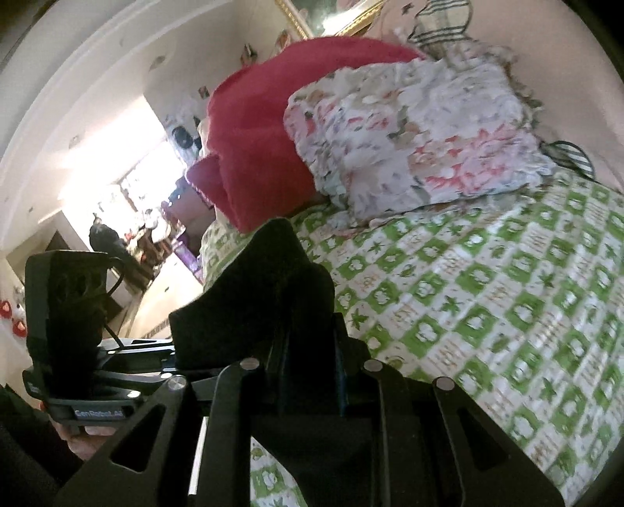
**Question:** Where in the image do you see a bright doorway, and how far from the camera (in cm)? Write "missing" for anything that's not in the picture.
**Answer:** (129,187), 371cm

**Question:** Which lies at a shorter distance from the camera: the spot at (418,196) or the spot at (393,401)?
**Answer:** Of the spot at (418,196) and the spot at (393,401), the lower depth value goes to the spot at (393,401).

